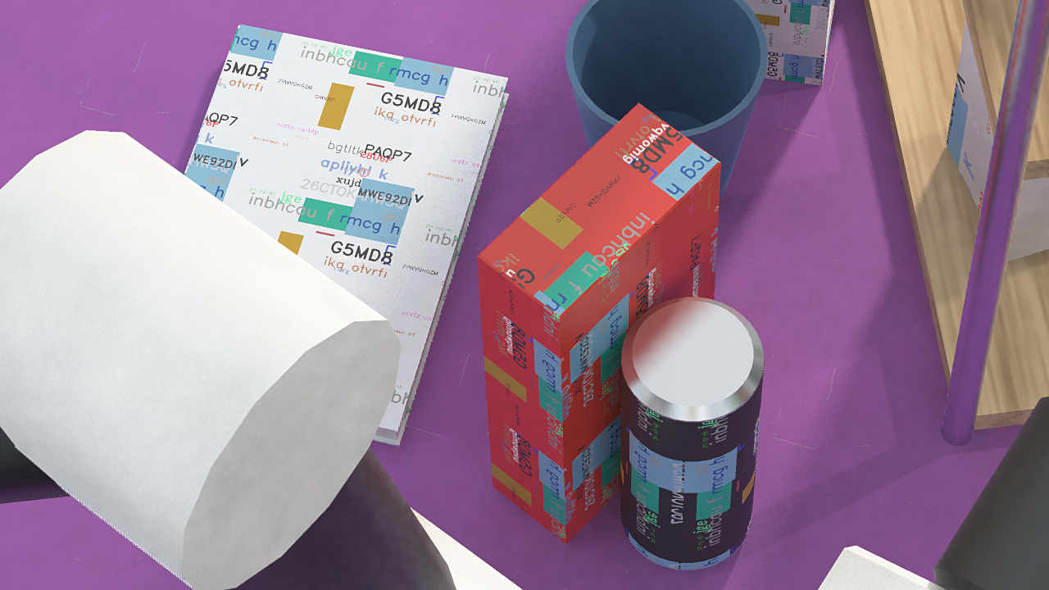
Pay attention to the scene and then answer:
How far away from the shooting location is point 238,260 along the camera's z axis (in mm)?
848

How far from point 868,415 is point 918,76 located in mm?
163

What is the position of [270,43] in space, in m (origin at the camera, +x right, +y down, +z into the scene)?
(-0.111, -0.110, 1.443)

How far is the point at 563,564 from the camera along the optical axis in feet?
4.352

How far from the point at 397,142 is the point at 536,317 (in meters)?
0.246

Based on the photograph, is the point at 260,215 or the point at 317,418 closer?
the point at 317,418

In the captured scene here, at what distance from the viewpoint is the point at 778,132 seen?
4.690 feet

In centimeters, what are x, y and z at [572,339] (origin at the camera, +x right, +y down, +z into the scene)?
(1.7, 1.6, 119.6)

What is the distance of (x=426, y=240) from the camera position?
1.390 metres

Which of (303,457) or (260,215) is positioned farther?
(260,215)

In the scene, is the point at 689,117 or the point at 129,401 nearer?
the point at 129,401

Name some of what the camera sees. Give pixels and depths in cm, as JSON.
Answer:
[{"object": "cup", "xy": [669, 69], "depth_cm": 141.1}]

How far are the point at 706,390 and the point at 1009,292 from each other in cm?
21.1

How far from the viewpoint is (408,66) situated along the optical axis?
143.5 cm

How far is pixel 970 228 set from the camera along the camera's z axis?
138.8cm

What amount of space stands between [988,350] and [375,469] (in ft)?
1.225

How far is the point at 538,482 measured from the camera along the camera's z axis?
1303 millimetres

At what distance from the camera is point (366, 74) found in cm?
143.4
